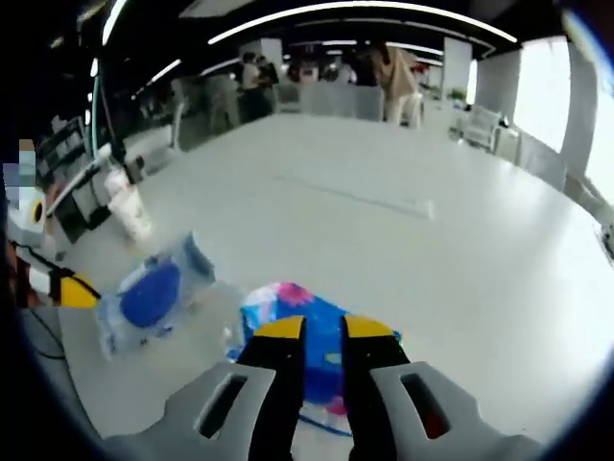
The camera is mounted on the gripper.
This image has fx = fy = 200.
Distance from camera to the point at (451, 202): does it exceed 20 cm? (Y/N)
Y
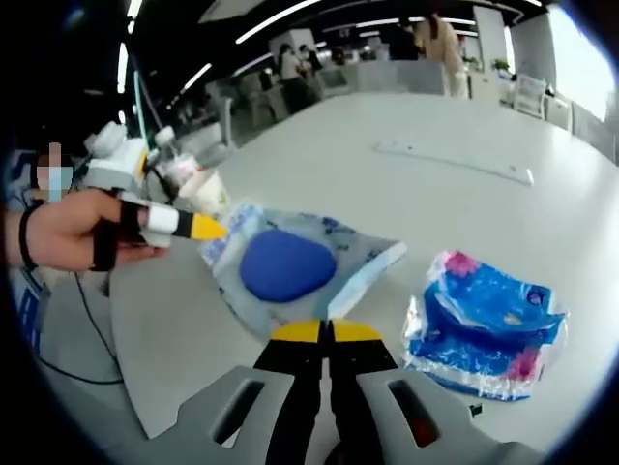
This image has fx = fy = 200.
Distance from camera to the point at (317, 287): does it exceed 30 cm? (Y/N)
N
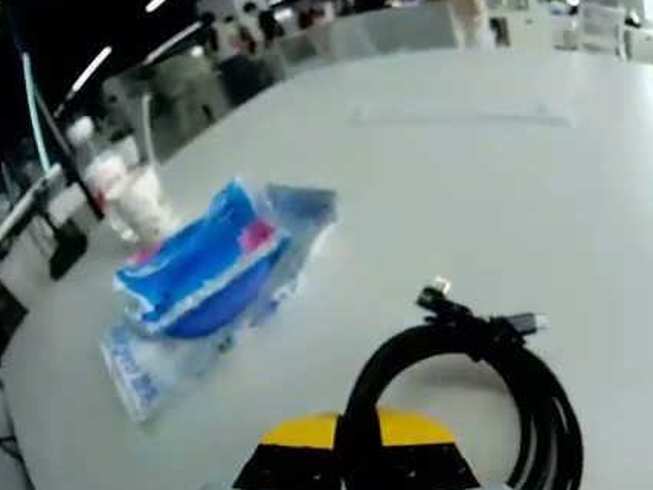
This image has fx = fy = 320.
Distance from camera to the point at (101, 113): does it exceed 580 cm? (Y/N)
N
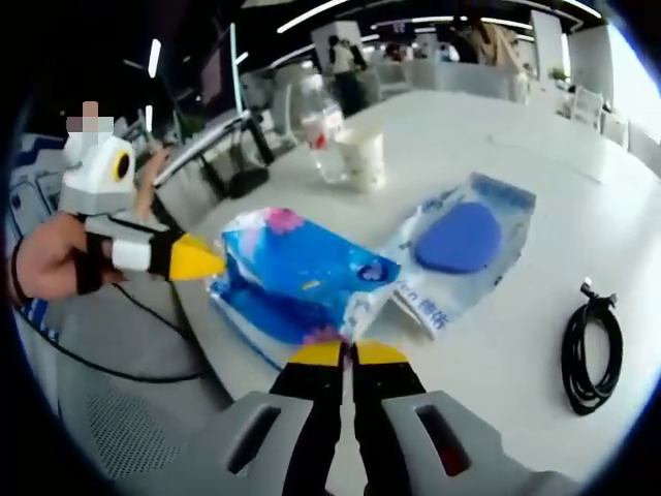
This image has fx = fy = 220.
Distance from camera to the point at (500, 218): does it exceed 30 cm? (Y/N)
N
